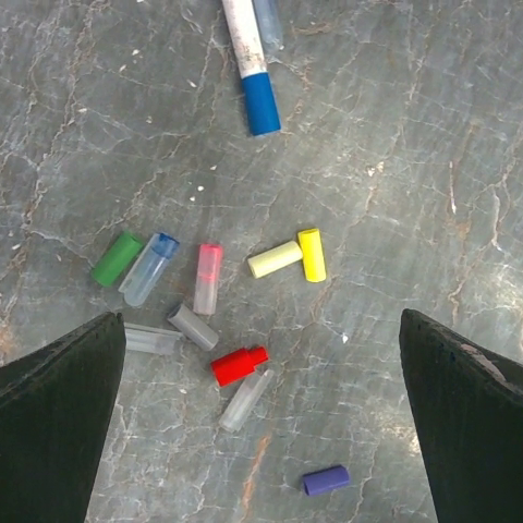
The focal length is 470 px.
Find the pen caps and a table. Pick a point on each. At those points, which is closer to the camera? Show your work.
Pen caps: at (238, 365), depth ≈ 27.9 cm
Table: at (473, 197), depth ≈ 30.8 cm
Depths: 27.9 < 30.8
Closer: pen caps
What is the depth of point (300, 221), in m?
0.282
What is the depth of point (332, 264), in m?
0.293
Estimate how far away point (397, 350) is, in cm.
31.6
